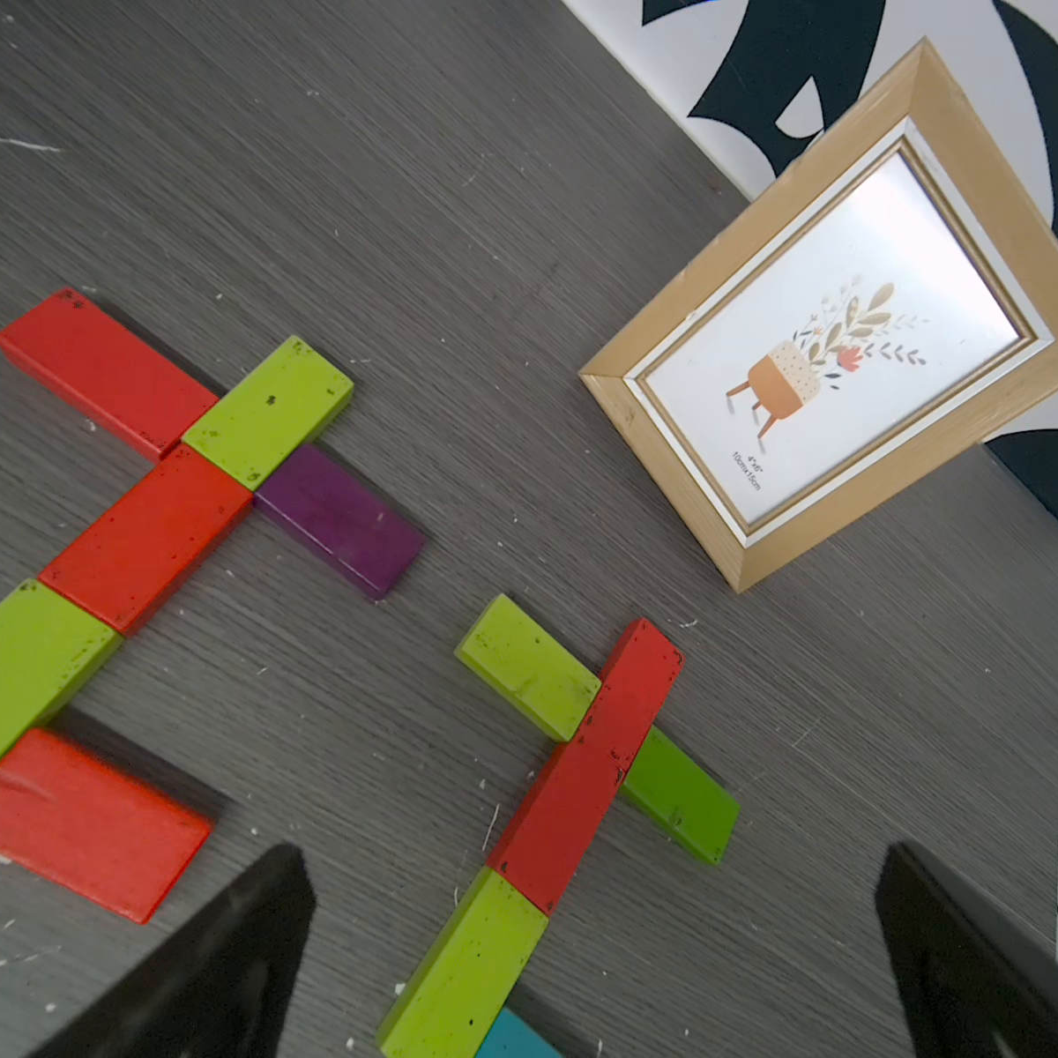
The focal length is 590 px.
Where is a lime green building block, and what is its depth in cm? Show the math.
Location: (439, 1019)
Endpoints: (427, 955), (503, 1004)
Size in the image = √((503 − 427)² + (1004 − 955)²) = 90 px
Actual size ≈ 3.2 cm
Distance from the camera = focal length × actual size ÷ size in the image = 590 × 3.2 ÷ 90 = 21.0 cm
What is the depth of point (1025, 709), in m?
0.437
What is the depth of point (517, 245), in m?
0.333
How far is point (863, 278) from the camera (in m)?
0.265
